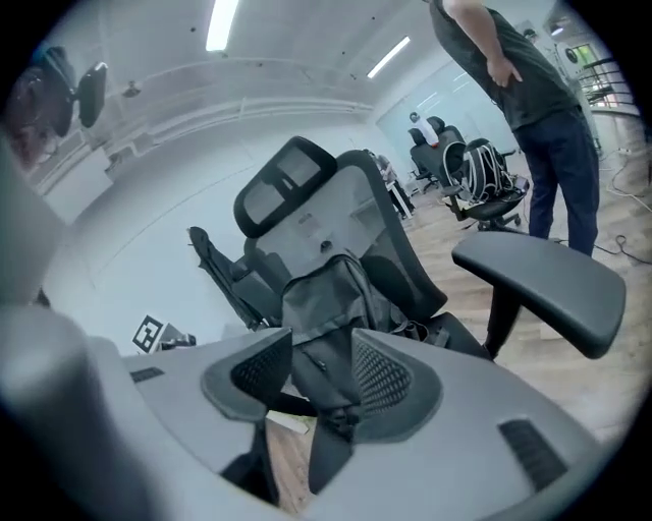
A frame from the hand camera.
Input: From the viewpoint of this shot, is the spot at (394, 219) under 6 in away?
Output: No.
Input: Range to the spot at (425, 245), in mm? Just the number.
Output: 1762
